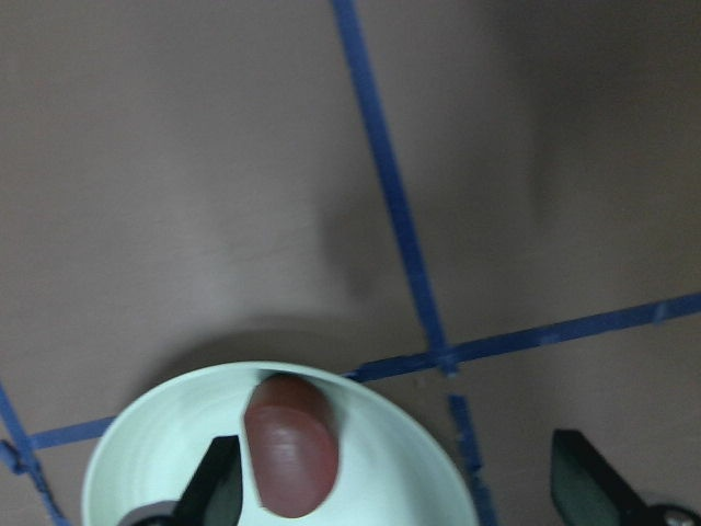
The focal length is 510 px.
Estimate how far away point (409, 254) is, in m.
0.23
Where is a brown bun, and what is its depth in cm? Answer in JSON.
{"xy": [290, 444], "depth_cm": 21.5}
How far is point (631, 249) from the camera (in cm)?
21.7
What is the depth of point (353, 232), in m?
0.23
